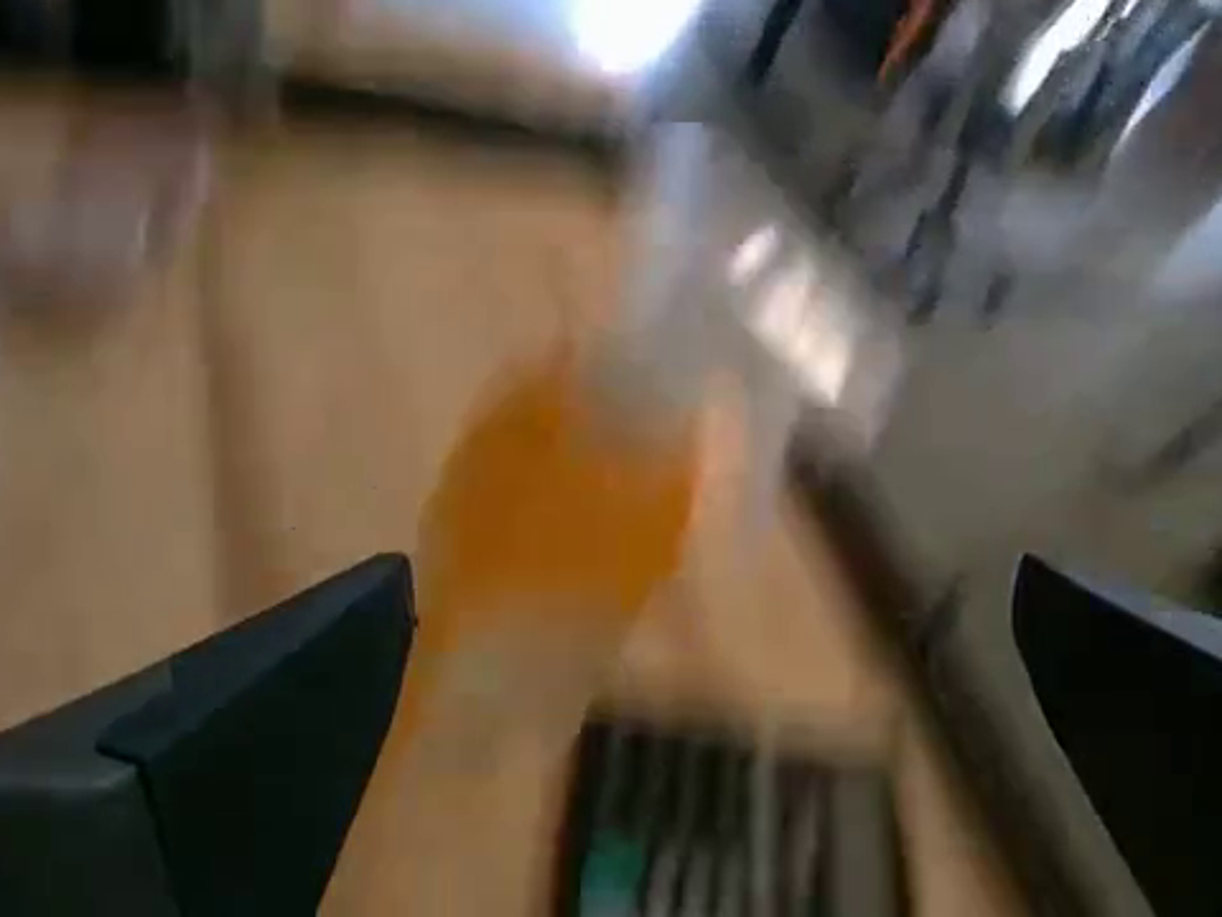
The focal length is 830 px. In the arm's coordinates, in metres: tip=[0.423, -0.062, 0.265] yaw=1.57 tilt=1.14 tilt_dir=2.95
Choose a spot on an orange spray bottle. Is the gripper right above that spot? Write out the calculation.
Orange spray bottle: at (548, 523)
Going straight down, the gripper lands: below the picture
Offset right in the picture ≈ 0.000 m
Offset up in the picture ≈ 0.099 m
Picture right, in the arm's axes = (cos(yaw), sin(yaw)) = (cos(1.57), sin(1.57)) = (0.001, 1.000)
Picture up, in the arm's axes = (-sin(yaw), cos(yaw)) = (-1.000, 0.001)
Move = offset right * picture right + offset up * picture up = 0.000 * (0.001, 1.000) + 0.099 * (-1.000, 0.001) = (-0.099, 0.000) m
New position = tip + move = (0.423, -0.062) + (-0.099, 0.000) = (0.324, -0.062) m
Distance to move = sqrt((-0.099)^2 + 0.000^2) = 0.099 m
Lined up (within 0.02 m)? 0.099 >= 0.02, so no
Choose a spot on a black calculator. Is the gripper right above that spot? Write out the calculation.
Black calculator: at (714, 818)
Going straight down, the gripper lands: below the picture
Offset right in the picture ≈ 0.115 m
Offset up in the picture ≈ 0.066 m
Picture right, in the arm's axes = (cos(yaw), sin(yaw)) = (cos(1.57), sin(1.57)) = (0.001, 1.000)
Picture up, in the arm's axes = (-sin(yaw), cos(yaw)) = (-1.000, 0.001)
Move = offset right * picture right + offset up * picture up = 0.115 * (0.001, 1.000) + 0.066 * (-1.000, 0.001) = (-0.066, 0.115) m
New position = tip + move = (0.423, -0.062) + (-0.066, 0.115) = (0.357, 0.053) m
Distance to move = sqrt((-0.066)^2 + 0.115^2) = 0.133 m
Lined up (within 0.02 m)? 0.133 >= 0.02, so no
